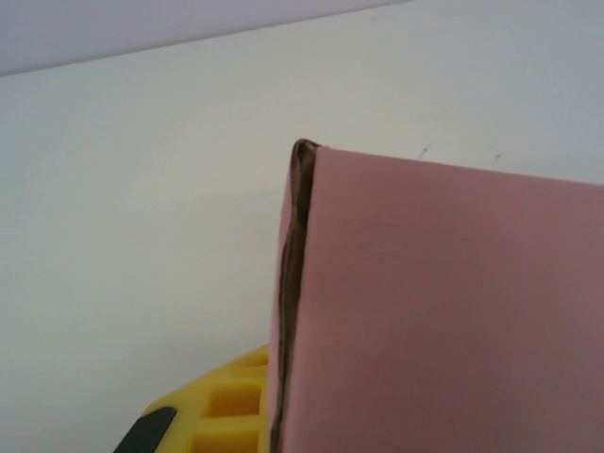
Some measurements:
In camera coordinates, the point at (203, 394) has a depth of 68 millimeters.
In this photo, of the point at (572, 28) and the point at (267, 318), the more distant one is the point at (572, 28).
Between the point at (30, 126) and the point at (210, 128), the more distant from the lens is the point at (30, 126).
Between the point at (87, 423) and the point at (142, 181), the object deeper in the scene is the point at (142, 181).
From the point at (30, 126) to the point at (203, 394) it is 392 millimeters.
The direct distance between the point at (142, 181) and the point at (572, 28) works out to 338 millimeters.
